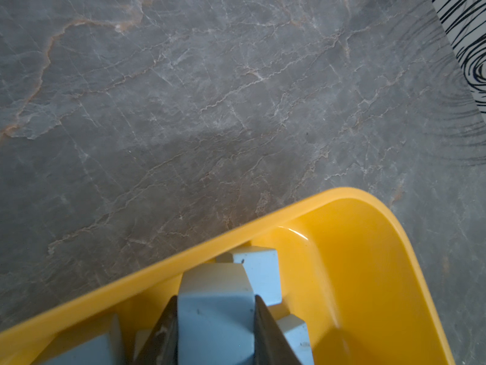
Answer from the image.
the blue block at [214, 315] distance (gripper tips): 0.017 m.
